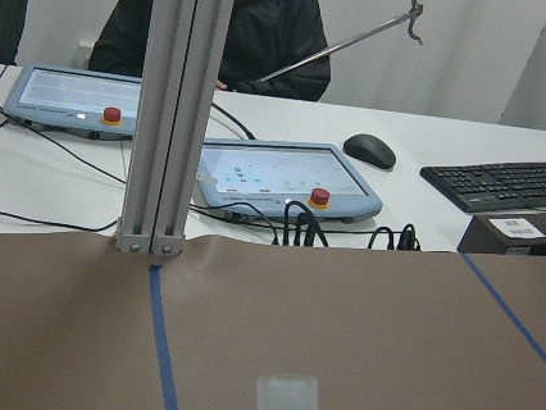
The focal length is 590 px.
Find the depth of the spot at pixel (133, 377).
A: 3415 mm
B: 1769 mm
C: 917 mm
D: 475 mm

D

Find the depth of the spot at pixel (496, 160).
A: 5618 mm
B: 2759 mm
C: 1355 mm

C

Find the depth of the spot at pixel (151, 364).
A: 154 mm
B: 86 mm
C: 275 mm
D: 491 mm

D

